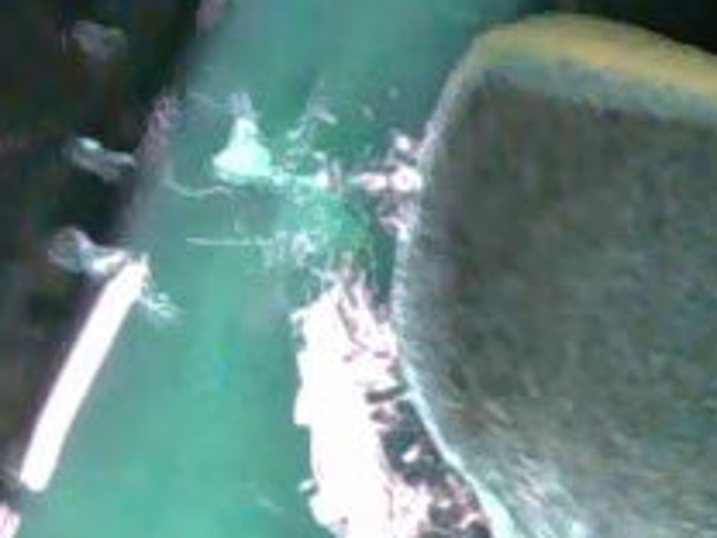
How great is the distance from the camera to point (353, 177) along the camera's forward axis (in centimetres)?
14.5

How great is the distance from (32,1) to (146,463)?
0.199ft

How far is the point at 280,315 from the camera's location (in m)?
0.152

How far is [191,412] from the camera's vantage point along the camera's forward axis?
0.159 metres

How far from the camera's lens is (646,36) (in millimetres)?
129

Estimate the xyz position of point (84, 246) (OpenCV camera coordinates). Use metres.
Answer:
(-0.033, -0.002, 0.155)

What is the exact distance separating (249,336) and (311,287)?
1.1 cm

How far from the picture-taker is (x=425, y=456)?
0.152 m

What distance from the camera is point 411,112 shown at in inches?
5.57

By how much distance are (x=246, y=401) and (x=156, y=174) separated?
0.032 metres

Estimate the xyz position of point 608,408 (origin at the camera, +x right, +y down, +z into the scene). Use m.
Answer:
(0.022, 0.012, 0.099)

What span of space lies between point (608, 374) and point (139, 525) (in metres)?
0.089

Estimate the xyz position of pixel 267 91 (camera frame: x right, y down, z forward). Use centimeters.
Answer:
(-1.0, -2.1, 14.5)

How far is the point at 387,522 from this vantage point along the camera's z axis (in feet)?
0.513

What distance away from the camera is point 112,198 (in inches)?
6.03

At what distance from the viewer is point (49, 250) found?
155 mm
